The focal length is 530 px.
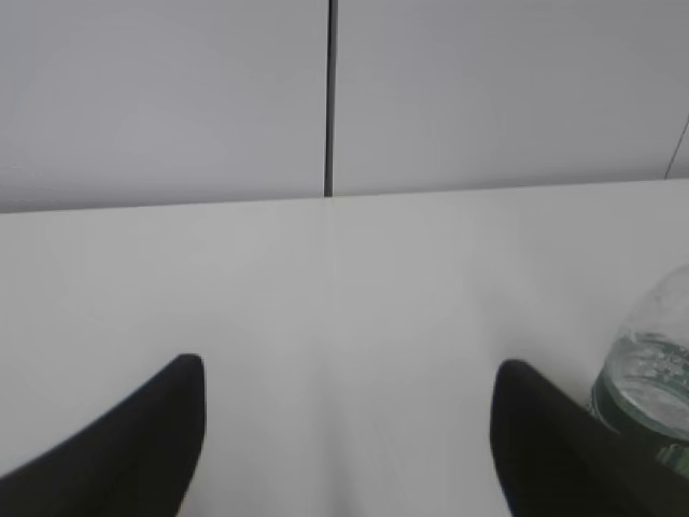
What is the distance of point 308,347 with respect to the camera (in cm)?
36.9

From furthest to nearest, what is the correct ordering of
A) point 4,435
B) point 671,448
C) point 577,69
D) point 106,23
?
point 577,69
point 106,23
point 4,435
point 671,448

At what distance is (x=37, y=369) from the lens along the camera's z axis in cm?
34.4

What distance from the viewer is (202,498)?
0.902 feet

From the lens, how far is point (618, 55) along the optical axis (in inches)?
21.11

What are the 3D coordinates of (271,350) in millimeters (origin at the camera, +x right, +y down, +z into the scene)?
(-50, 75, 365)

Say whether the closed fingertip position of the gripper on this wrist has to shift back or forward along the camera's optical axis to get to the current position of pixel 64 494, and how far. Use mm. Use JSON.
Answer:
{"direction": "back", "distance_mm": 53}

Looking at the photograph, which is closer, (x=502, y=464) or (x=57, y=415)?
(x=502, y=464)

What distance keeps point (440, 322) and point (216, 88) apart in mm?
300

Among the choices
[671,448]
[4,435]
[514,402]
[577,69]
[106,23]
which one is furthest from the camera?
[577,69]

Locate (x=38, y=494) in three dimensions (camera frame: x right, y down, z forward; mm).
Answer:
(-39, 32, 67)

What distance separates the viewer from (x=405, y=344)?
0.38 m

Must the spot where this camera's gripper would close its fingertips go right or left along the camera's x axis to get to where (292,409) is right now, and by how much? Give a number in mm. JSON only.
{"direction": "left", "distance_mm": 34}

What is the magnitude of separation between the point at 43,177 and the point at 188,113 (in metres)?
0.16

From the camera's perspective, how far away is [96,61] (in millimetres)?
477

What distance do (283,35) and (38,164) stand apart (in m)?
0.27

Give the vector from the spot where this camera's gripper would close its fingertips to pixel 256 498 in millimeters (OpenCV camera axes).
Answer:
(-48, 101, 155)

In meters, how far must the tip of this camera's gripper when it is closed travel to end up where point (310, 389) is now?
0.23

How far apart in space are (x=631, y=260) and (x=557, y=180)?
16.6cm

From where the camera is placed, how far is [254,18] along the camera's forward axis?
47.0 centimetres

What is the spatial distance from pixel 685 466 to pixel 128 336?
0.33 meters

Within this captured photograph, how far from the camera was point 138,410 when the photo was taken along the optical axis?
90 mm

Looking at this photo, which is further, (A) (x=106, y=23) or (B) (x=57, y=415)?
(A) (x=106, y=23)

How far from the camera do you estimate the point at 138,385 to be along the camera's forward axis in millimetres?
337

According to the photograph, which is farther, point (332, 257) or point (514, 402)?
point (332, 257)

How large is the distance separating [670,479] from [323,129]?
0.49 metres

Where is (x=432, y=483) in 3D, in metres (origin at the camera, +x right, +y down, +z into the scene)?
(0.047, 0.130, 0.286)
